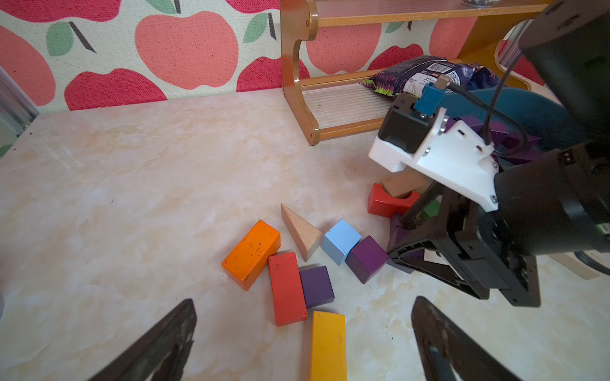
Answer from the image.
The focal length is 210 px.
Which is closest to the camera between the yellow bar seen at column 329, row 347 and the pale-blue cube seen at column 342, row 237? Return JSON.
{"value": "yellow bar"}

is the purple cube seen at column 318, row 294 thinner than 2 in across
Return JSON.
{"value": true}

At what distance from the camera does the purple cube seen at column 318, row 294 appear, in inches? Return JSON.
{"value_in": 8.1}

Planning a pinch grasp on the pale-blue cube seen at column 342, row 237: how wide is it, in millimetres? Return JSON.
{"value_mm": 40}

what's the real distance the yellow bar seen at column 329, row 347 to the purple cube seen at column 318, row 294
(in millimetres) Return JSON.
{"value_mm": 40}

